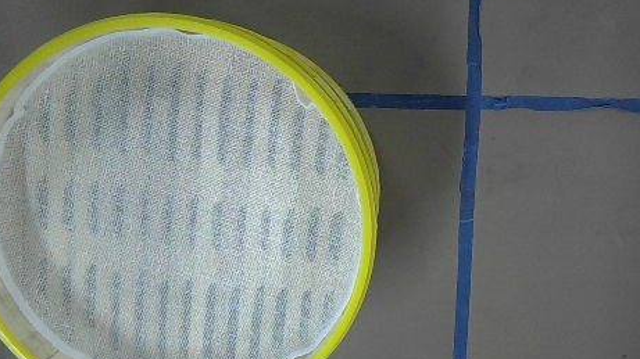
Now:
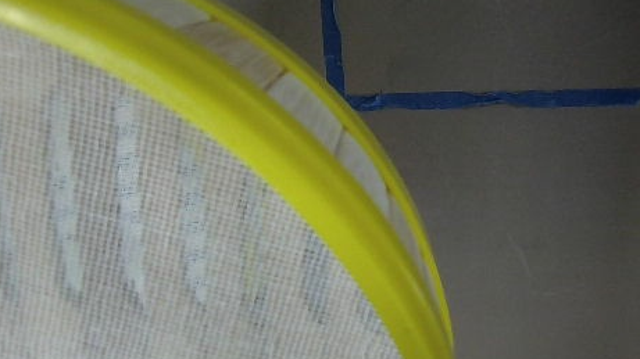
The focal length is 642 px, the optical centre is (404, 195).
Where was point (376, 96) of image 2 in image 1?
[507, 97]
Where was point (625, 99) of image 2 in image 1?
out of view
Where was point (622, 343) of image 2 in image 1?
out of view
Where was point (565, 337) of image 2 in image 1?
out of view
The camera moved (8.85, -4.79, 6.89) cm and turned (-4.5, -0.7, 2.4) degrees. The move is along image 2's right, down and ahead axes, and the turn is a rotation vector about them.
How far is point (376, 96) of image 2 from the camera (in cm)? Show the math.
Same point in image 1: (507, 97)
Lens distortion: small
Corrected for the turn = (507, 97) rotated by (4.5, 0.7, -2.4) degrees = (511, 40)
Disparity in x = 511 − 376 = 135 px
Pixels from centre = 511 − 404 = 107 px
Depth = (focal length × move right − pixels from centre × move ahead) ÷ disparity = (642 × 8.85 − 107 × 6.89) ÷ 135 = (5681.7 − 737.23) ÷ 135 = 4944.47 ÷ 135 = 36.6 cm
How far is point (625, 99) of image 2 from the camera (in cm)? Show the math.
Same point in image 1: out of view, so can't triangulate
Depth ≈ 36.9 cm
